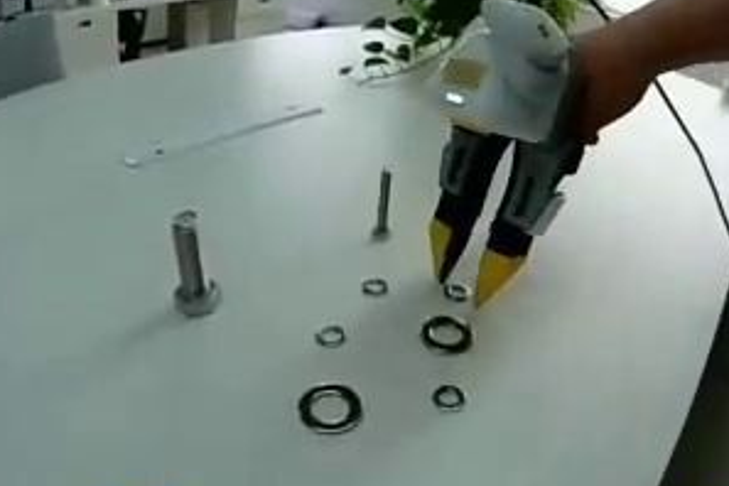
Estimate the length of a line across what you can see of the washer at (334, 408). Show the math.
Physical size ≈ 3.5 cm
Opposite edges: (298, 408), (362, 408)
Apparent size = 362 - 298 = 64 px
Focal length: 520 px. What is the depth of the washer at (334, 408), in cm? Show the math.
Depth = focal length * physical size / apparent size = 520 * 3.5 / 64 = 28.4 cm
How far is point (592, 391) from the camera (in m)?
0.310
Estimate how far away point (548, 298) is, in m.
0.386
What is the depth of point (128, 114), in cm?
64.4
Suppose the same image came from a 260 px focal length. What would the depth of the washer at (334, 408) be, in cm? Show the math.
Depth = focal length * physical size / apparent size = 260 * 3.5 / 64 = 14.2 cm
